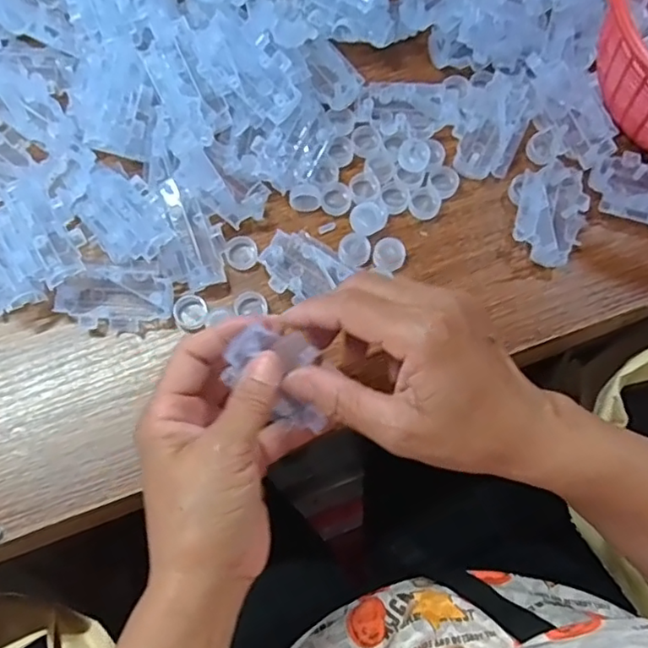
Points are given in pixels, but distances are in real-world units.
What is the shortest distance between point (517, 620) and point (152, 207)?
13.20 inches

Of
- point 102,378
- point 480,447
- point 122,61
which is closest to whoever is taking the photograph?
point 480,447

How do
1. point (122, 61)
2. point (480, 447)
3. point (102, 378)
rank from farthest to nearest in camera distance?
point (122, 61), point (102, 378), point (480, 447)

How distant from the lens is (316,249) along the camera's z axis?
1.240 feet

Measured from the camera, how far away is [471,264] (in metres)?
0.390

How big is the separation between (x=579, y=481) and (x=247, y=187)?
0.864 feet

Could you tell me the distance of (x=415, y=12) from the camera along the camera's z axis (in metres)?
0.422

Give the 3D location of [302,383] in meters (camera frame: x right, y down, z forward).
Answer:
(-0.011, 0.030, 0.281)

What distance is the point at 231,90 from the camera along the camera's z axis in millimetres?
398

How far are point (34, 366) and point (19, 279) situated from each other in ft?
0.173

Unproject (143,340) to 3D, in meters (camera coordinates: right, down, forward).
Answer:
(-0.112, 0.012, 0.363)

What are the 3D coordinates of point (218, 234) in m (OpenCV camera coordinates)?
(-0.065, -0.053, 0.369)

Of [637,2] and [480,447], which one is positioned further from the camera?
[637,2]

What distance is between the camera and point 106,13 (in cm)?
40.5

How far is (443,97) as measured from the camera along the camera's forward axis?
425 mm

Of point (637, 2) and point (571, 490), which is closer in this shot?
point (571, 490)

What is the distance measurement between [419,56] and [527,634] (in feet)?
1.296

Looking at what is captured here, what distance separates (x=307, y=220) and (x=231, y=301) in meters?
0.075

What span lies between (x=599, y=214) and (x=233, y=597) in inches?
13.05

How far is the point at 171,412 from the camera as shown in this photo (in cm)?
27.7

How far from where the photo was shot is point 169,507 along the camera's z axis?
0.251 m

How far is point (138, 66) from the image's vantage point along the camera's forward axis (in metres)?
0.397

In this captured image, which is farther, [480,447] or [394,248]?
[394,248]
